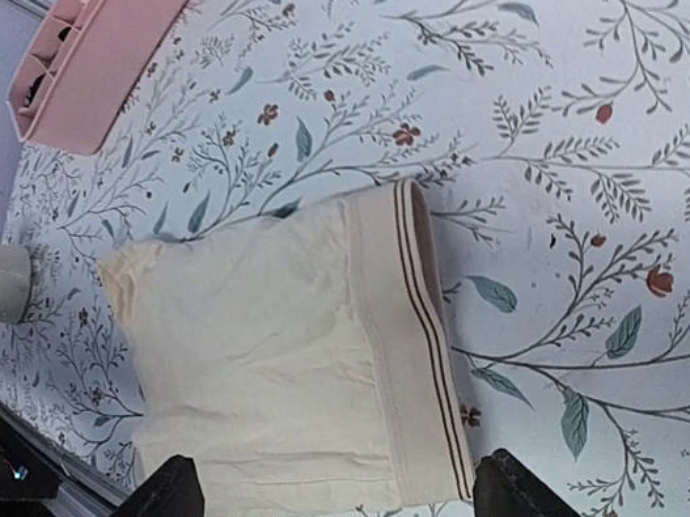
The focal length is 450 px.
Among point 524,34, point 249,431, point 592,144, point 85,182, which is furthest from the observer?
point 85,182

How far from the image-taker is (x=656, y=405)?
0.143m

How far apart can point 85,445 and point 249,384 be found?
0.720ft

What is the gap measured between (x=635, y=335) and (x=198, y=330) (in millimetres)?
237

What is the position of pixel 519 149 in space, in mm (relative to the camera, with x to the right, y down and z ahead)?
(82, -50, 194)

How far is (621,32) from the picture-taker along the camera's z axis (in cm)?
17.4

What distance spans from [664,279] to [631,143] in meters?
0.062

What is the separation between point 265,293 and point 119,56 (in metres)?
0.306

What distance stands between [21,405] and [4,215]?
1.204 ft

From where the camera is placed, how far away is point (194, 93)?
33.5cm

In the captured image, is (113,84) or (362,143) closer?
(362,143)

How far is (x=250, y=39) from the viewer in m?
0.312

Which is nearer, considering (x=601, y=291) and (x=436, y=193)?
(x=601, y=291)

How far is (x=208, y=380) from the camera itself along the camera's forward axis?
0.845ft

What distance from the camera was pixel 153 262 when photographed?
29.1 centimetres

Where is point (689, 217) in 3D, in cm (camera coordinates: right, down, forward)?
(14.5, -1.6, 14.8)

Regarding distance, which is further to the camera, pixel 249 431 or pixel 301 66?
pixel 301 66

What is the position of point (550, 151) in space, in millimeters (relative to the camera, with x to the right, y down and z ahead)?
(94, -49, 186)

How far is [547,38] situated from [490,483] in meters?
0.207

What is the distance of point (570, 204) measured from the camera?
0.177m

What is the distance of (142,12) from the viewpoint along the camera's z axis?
0.352 metres

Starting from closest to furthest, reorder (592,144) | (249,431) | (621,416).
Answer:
1. (621,416)
2. (592,144)
3. (249,431)

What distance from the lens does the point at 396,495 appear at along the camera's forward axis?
7.06 inches
